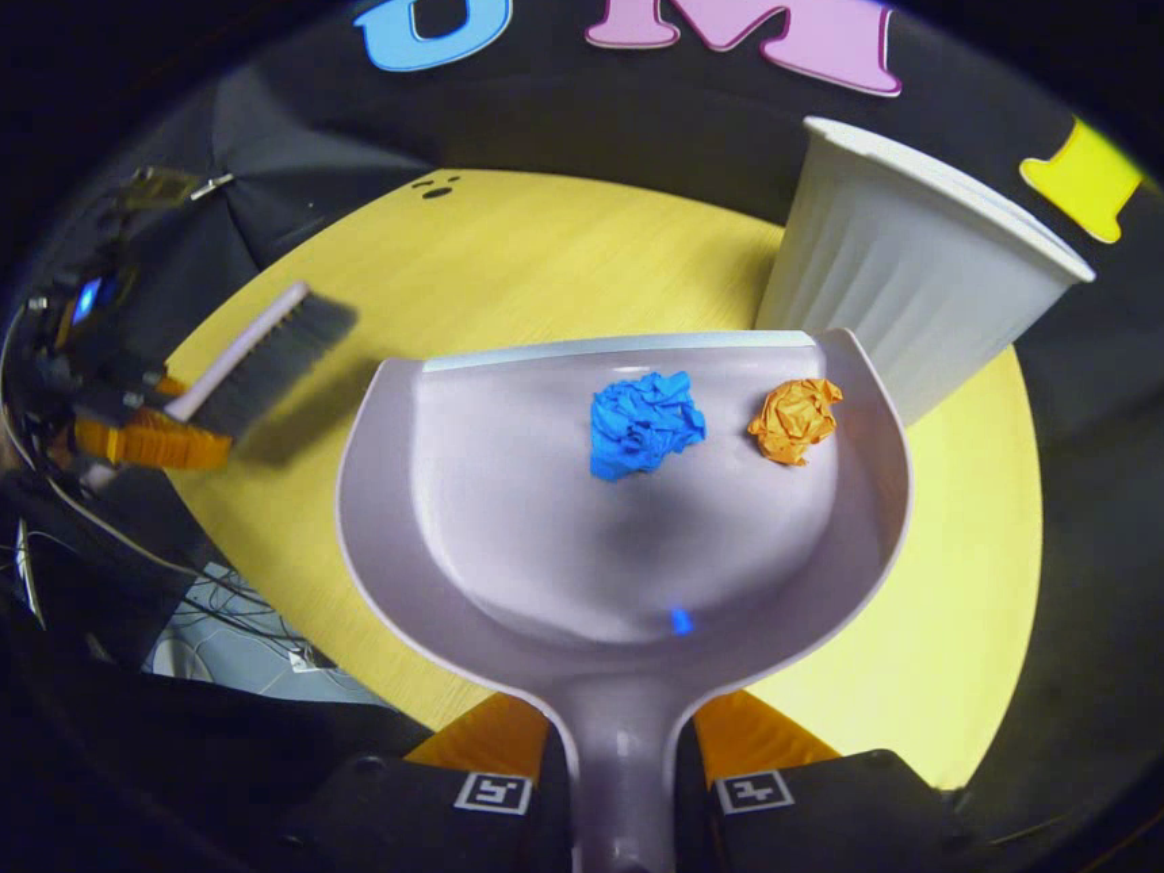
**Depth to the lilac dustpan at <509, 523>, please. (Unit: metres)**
0.164 metres or so.

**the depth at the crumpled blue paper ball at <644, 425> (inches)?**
Its depth is about 6.6 inches.

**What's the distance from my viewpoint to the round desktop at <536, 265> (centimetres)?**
Close to 32.6 centimetres.

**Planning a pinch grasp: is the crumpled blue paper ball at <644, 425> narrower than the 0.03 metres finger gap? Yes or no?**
no

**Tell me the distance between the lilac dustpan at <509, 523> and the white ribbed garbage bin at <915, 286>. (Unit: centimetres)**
Somewhere around 21.7 centimetres.

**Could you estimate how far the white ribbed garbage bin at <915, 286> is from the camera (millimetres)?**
It's about 146 millimetres away.

